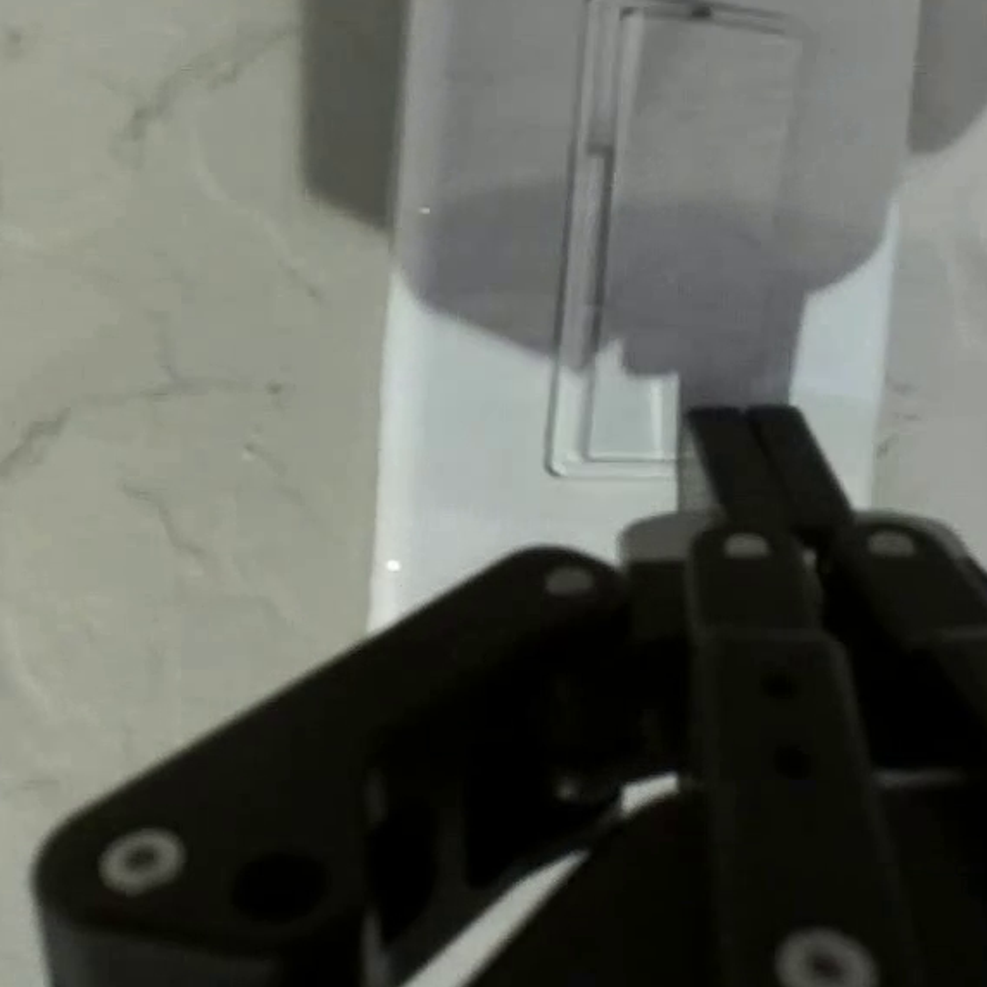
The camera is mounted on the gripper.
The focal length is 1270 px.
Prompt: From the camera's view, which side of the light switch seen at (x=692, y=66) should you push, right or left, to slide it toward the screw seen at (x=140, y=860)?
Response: right

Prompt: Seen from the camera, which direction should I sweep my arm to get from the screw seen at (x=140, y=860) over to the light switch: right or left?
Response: right

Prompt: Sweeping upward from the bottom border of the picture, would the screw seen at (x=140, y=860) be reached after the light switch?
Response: no

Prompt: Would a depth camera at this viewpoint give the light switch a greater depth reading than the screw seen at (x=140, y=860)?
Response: yes

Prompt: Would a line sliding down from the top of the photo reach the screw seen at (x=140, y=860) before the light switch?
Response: no

